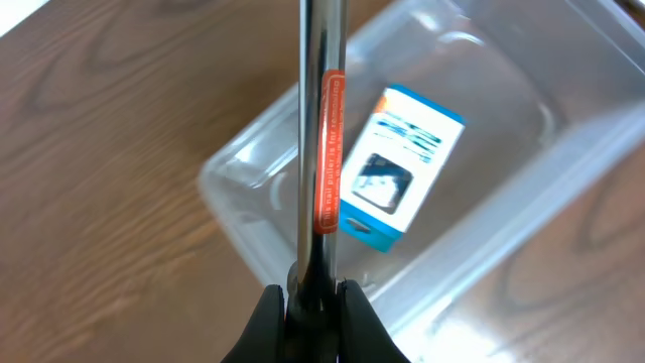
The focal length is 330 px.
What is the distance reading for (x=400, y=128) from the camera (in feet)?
1.017

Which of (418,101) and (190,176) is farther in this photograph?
(190,176)

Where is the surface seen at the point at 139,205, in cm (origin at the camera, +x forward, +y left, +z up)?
(34.8, 19.9, -2.5)

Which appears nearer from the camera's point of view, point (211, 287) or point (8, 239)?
point (211, 287)

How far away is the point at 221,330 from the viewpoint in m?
0.326

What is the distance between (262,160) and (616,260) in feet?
1.170

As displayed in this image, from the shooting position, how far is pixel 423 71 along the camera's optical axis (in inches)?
13.52

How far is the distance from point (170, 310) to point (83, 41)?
32.3 cm

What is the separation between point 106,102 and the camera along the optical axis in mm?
366

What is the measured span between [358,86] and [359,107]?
0.023m

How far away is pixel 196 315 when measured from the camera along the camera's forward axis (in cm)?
32.9

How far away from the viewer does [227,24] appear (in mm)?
367

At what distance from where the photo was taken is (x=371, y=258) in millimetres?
323

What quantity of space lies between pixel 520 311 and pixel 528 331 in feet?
0.063

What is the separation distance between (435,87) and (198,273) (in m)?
0.312

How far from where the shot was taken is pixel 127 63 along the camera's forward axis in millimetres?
370

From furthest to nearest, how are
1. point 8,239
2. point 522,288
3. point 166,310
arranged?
point 8,239 → point 166,310 → point 522,288

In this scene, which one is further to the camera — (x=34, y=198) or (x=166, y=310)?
(x=34, y=198)

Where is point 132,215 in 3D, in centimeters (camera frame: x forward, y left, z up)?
(34.7, 20.6, -3.6)

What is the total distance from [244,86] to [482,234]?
0.290 metres

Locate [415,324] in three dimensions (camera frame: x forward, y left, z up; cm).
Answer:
(31.3, -8.7, -13.6)

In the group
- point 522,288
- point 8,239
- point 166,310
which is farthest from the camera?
point 8,239

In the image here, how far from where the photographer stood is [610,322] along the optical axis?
301 millimetres
